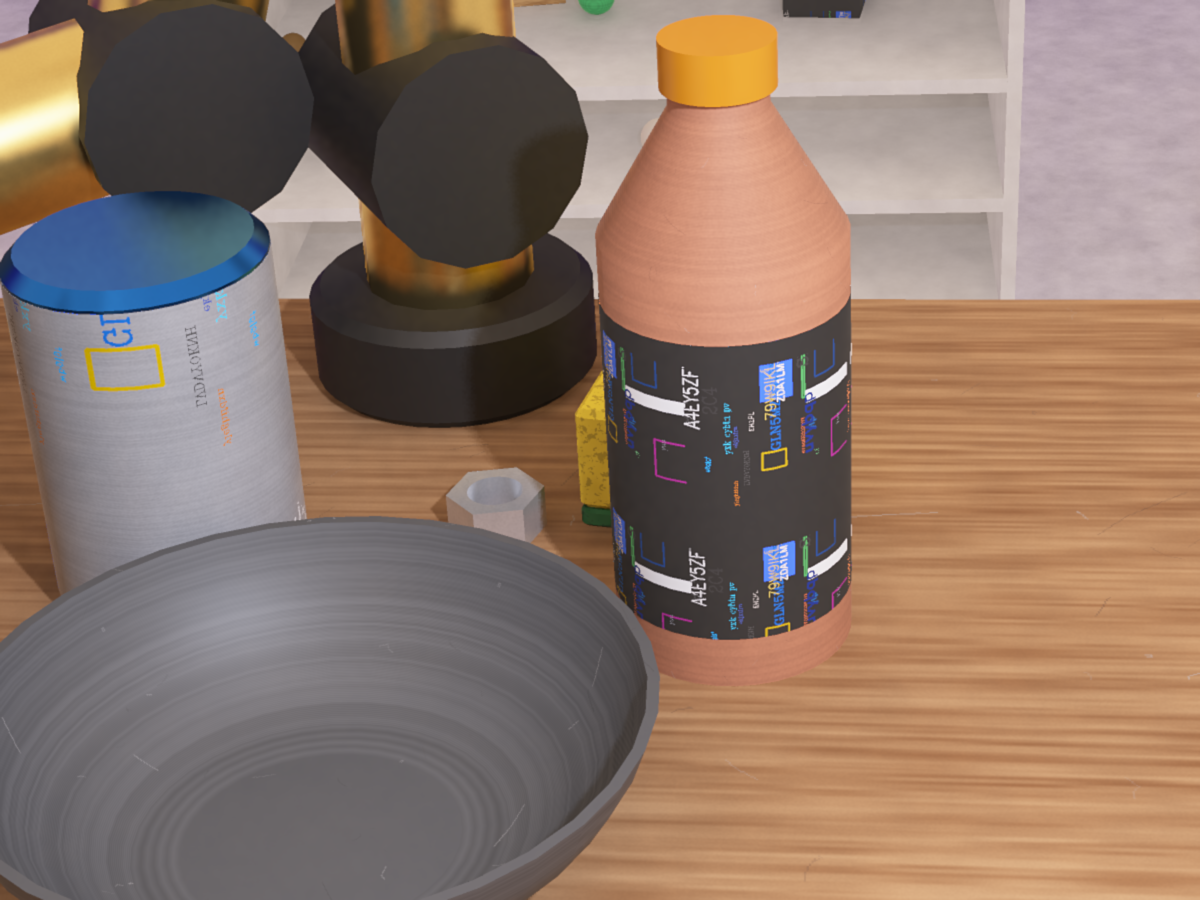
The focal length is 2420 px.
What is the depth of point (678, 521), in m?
0.631
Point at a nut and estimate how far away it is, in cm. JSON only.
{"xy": [499, 503], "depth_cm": 73.6}
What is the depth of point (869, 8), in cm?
269.9
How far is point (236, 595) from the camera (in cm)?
64.7
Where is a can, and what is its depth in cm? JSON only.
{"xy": [151, 376], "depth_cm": 64.2}
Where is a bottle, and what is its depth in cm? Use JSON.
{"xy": [728, 372], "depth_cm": 60.6}
